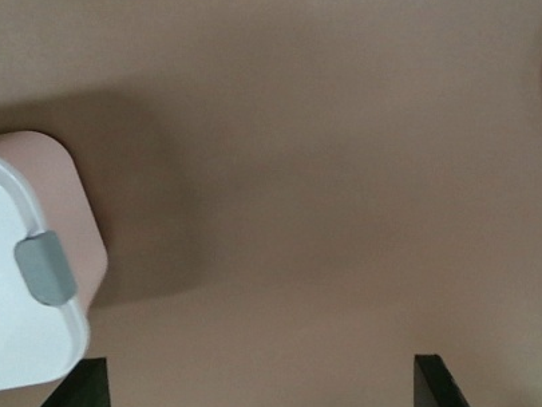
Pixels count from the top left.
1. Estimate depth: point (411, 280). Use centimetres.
about 61.1 centimetres
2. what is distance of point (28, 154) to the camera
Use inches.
about 19.2 inches
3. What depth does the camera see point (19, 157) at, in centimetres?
about 47.3 centimetres
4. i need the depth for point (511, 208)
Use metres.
about 0.565 metres
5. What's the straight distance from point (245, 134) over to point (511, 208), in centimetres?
about 30.6 centimetres
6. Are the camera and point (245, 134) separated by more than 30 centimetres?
yes
